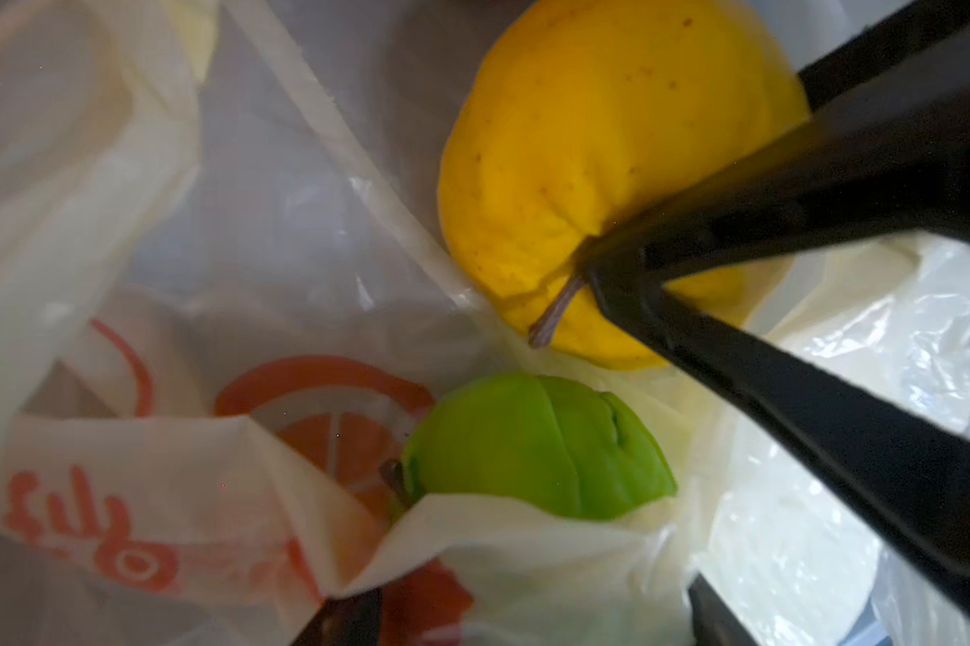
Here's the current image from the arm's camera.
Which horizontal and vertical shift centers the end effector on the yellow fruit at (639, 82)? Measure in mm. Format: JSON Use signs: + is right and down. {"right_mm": 19, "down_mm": -84}
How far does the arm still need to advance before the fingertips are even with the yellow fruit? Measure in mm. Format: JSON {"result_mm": 28}
